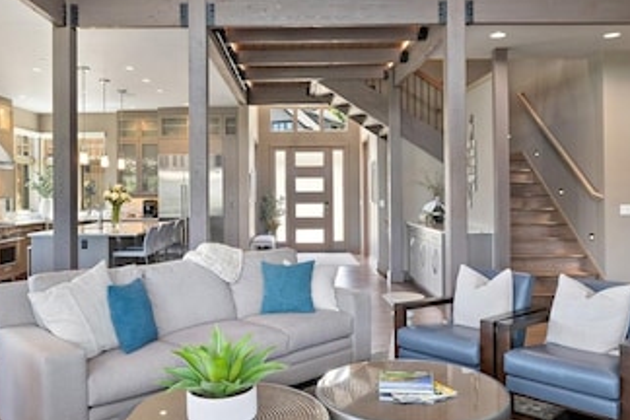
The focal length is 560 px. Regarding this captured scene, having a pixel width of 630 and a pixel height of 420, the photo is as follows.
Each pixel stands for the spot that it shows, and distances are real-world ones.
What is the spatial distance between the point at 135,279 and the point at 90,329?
0.52 metres

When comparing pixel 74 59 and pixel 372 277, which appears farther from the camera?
pixel 372 277

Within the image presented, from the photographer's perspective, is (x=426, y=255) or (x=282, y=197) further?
(x=282, y=197)

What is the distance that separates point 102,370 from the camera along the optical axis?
2.77 metres

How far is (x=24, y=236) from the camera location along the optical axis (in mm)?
8165

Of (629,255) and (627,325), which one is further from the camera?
(629,255)

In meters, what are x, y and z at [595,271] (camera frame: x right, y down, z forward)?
(3.18, 0.69, 6.50)

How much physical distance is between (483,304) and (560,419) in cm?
77

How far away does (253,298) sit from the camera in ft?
13.1

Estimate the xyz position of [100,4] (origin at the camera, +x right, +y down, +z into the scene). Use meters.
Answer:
(-1.96, -1.87, 5.00)

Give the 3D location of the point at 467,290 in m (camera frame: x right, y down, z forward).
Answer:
(1.00, 0.53, 3.76)

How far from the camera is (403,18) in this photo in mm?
5040

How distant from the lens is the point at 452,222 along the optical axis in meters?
5.19

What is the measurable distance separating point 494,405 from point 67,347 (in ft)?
6.56

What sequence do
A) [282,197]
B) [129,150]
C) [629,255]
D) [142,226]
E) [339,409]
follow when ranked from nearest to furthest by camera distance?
1. [339,409]
2. [629,255]
3. [142,226]
4. [129,150]
5. [282,197]

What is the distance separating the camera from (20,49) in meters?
5.96

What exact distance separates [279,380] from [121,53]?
4.44m

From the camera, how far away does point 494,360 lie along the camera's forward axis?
3.24 meters

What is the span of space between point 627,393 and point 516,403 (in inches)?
33.5

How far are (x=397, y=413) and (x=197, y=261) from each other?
6.55 feet

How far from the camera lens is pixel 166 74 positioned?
24.3ft

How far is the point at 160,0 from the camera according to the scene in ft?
16.4

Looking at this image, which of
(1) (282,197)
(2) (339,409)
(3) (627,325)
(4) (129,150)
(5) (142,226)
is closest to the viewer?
(2) (339,409)
